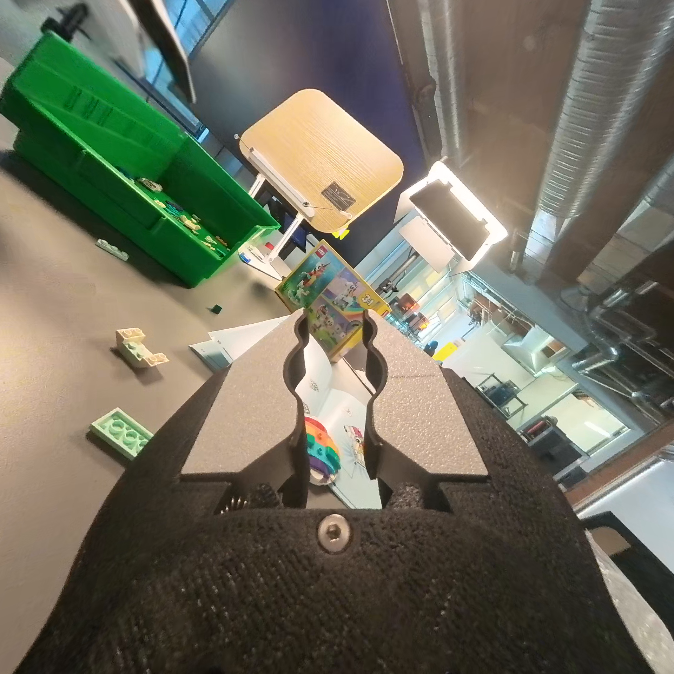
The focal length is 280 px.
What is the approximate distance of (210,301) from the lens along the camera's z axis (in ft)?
1.080

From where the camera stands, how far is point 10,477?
0.340 ft

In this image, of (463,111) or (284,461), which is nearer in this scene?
(284,461)

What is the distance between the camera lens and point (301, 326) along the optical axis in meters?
0.121

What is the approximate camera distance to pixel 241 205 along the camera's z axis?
1.721ft

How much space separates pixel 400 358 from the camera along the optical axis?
9.9 cm

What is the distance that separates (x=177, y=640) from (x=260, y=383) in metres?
0.057

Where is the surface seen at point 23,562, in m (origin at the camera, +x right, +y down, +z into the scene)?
(-0.102, 0.073, 0.092)

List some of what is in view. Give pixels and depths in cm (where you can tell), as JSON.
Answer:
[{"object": "green bin", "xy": [109, 153]}, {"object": "mint plate", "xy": [120, 432], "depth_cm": 14.1}, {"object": "pale plate", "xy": [113, 250], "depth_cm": 25.1}, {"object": "small rainbow build", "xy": [323, 448], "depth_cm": 24.6}, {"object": "open instruction booklet", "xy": [339, 408], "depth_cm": 34.5}]

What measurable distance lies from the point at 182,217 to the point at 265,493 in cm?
49.2

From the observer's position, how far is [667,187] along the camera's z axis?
194.6cm

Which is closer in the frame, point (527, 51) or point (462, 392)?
point (462, 392)

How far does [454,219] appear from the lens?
571 mm

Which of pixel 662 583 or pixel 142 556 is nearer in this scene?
pixel 142 556

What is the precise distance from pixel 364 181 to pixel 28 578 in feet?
2.180

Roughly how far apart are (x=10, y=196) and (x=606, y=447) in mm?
6889

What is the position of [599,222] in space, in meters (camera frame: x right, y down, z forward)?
(2.974, -1.297, 3.209)

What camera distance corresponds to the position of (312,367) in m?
0.345
